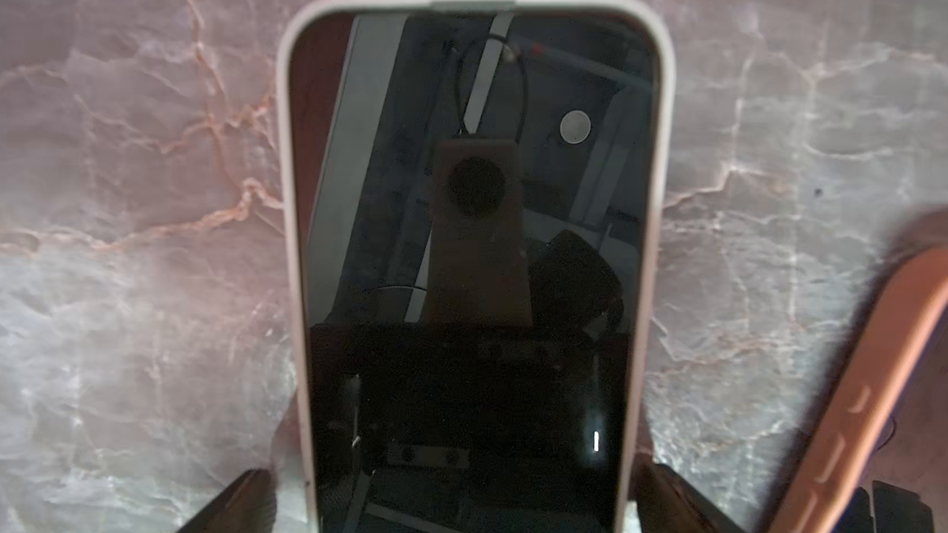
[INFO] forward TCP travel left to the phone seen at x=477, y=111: 1.7 centimeters.
